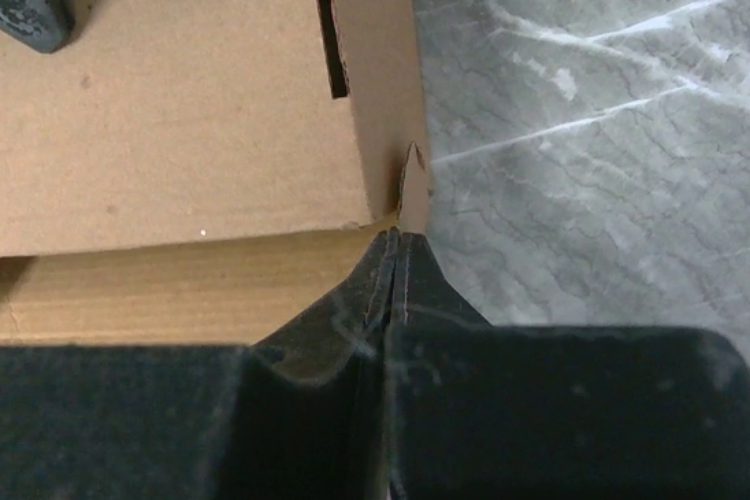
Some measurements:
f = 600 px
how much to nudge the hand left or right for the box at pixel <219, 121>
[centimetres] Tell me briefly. 4.4 cm left, roughly.
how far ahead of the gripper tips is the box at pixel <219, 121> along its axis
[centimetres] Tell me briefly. I'd say 2.0 cm.
